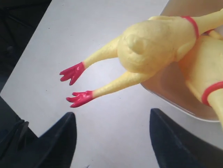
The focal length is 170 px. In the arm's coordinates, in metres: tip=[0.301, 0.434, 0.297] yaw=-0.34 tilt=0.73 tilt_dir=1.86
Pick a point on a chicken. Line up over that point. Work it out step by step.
Chicken: at (153, 49)
Where the gripper would land: (171, 118)
Error right in the image ≈ 0.007 m (as if seen from straight overhead; perspective puts the point's pixel left of the landing spot)
Error up in the image ≈ 0.093 m
Image right, in the arm's axes = (cos(yaw), sin(yaw)) = (cos(-0.34), sin(-0.34)) = (0.943, -0.333)
Image up, in the arm's axes = (-sin(yaw), cos(yaw)) = (0.333, 0.943)
Move = error right · image right + error up · image up = 0.007 · (0.943, -0.333) + 0.093 · (0.333, 0.943) = (0.038, 0.085) m
Goal = tip + move = (0.301, 0.434) + (0.038, 0.085) = (0.339, 0.519) m
Length of the move = √(0.038² + 0.085²) = 0.093 m
Lined up before moving (within 0.02 m)? 0.093 ≥ 0.02, so no
